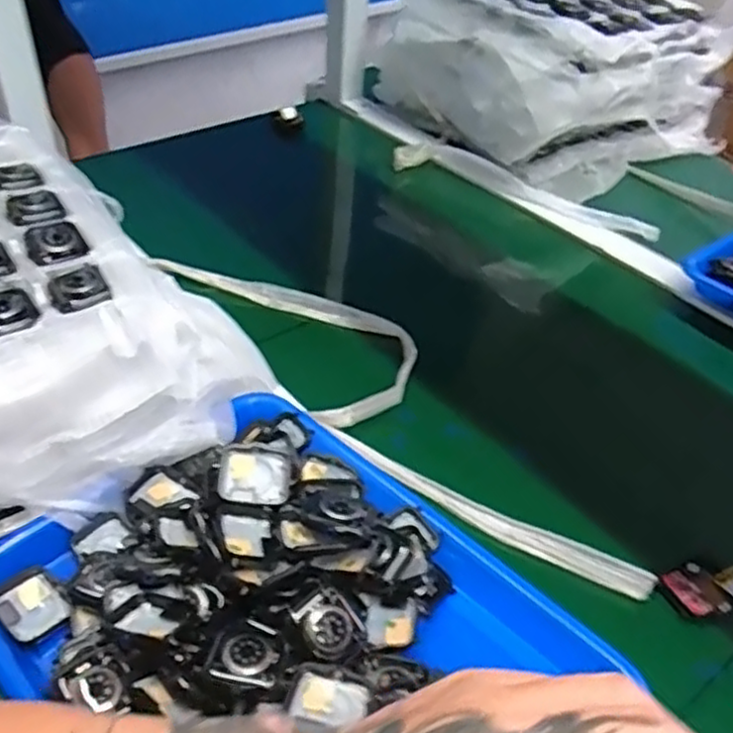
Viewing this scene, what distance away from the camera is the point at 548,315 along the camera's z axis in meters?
1.039

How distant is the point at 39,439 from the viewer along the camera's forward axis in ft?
1.350

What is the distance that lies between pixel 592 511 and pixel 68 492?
80.7cm

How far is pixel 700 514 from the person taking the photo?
0.977 meters

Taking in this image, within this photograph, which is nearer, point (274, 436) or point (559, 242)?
point (274, 436)

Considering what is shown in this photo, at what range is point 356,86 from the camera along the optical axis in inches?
38.74

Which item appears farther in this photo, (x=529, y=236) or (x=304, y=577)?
(x=529, y=236)

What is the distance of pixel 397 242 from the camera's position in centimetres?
109.4

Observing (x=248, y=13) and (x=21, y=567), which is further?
(x=248, y=13)

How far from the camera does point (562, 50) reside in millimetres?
761

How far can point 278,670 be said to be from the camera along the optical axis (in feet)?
1.188

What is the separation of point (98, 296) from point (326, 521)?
193 mm

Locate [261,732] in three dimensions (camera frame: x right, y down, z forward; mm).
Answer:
(-38, 132, 251)

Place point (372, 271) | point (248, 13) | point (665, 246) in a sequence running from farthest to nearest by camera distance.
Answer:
1. point (248, 13)
2. point (372, 271)
3. point (665, 246)

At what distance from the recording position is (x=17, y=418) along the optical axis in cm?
40.3

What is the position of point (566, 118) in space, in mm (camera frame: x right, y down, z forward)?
(213, -265, 788)

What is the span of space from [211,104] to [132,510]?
53.67 inches

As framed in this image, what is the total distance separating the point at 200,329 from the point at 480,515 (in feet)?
0.765

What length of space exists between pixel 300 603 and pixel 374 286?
80.3cm

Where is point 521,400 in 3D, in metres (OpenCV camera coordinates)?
(0.234, 0.053, 1.094)

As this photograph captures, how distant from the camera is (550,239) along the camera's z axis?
0.915 m

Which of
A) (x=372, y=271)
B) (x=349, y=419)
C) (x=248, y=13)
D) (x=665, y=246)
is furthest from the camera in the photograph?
(x=248, y=13)

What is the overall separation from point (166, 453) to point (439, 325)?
73.1 centimetres
